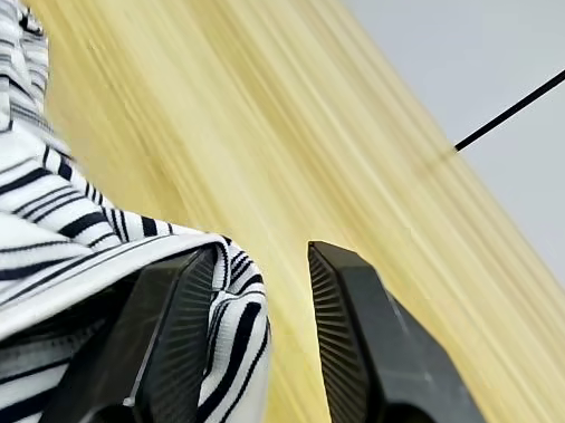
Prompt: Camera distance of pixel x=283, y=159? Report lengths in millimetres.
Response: 261 millimetres

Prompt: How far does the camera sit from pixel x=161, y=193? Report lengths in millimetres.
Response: 168 millimetres

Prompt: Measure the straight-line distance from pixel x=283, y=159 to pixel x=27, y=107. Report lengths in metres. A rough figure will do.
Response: 0.16 metres

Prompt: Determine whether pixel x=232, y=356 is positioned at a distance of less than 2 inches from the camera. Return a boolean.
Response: false

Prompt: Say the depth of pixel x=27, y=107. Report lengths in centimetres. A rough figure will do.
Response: 14 centimetres

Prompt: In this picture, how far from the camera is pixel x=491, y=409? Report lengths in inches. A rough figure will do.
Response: 10 inches

